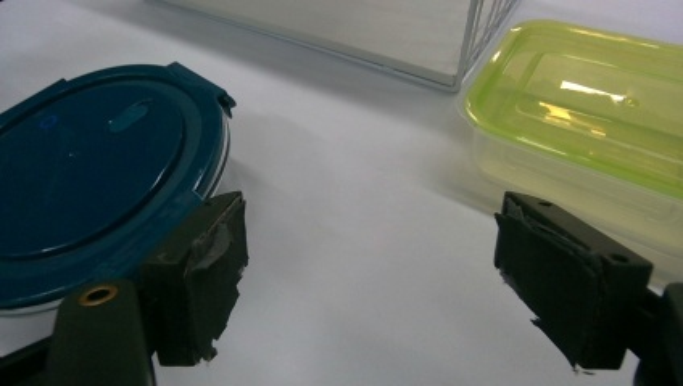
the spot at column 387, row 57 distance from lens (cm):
28.3
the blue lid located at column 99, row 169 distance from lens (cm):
16.4
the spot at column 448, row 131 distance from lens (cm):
24.9
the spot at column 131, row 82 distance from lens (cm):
20.4
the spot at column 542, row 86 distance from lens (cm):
24.8
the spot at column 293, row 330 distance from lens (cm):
18.5
